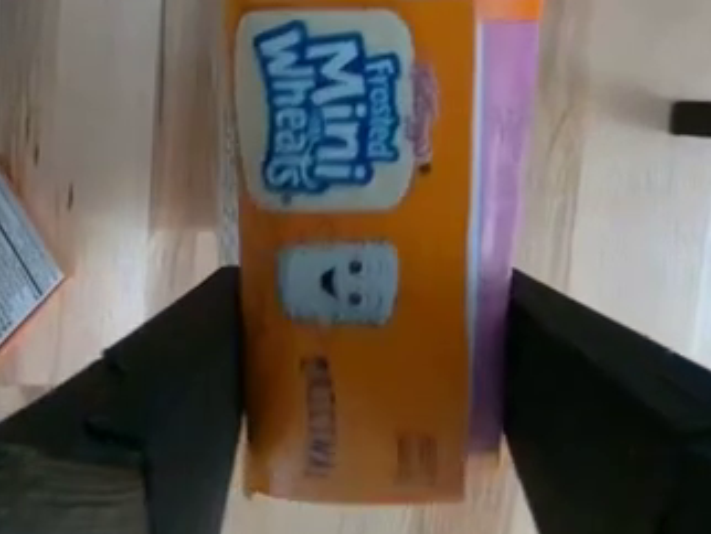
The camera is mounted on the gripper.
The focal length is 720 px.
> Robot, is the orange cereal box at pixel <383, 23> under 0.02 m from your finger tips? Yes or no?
no
